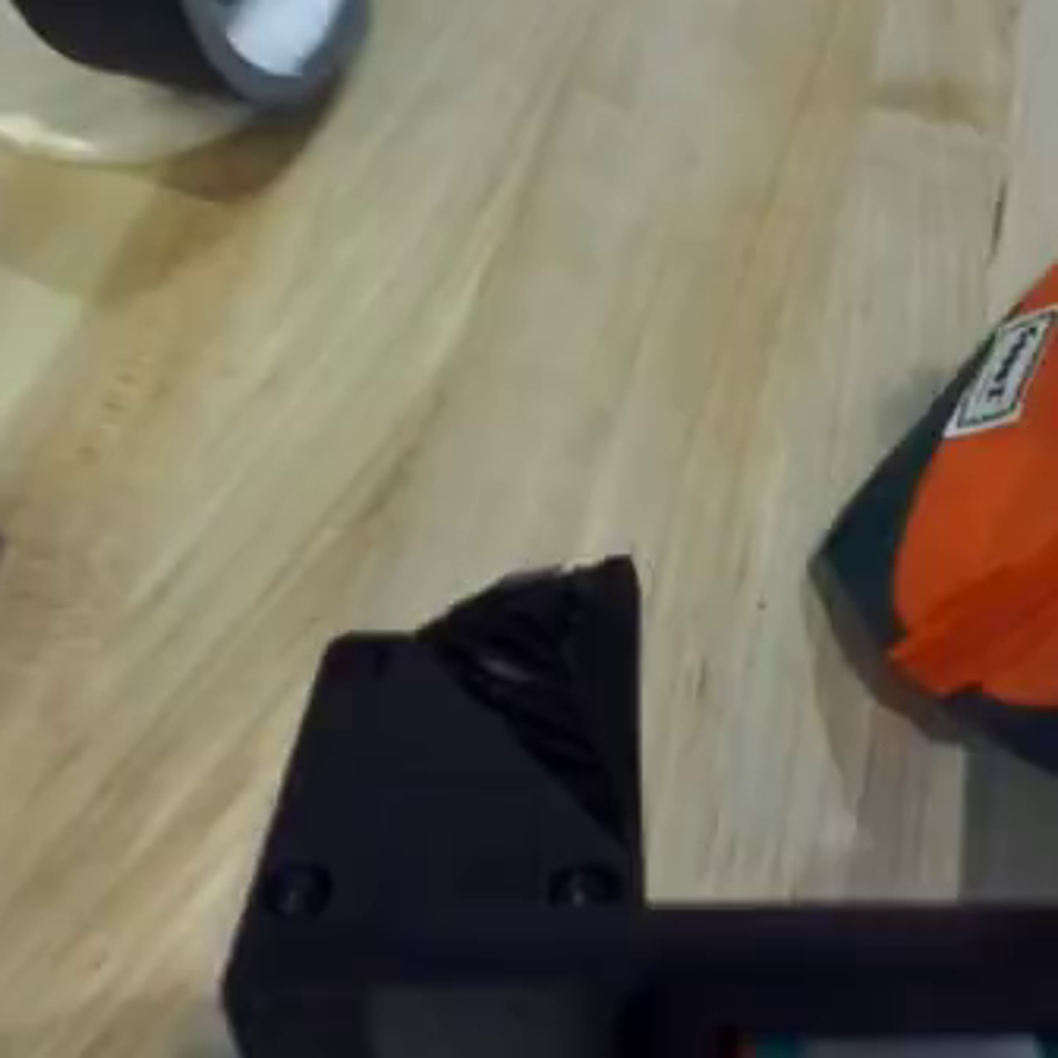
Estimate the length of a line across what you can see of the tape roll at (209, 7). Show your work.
True span ≈ 8.6 cm
Opposite edges: (23, 15), (363, 15)
Span in pixels = 363 - 23 = 340 px
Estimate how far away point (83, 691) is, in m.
0.242
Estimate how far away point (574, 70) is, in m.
0.349
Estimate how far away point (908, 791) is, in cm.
25.6
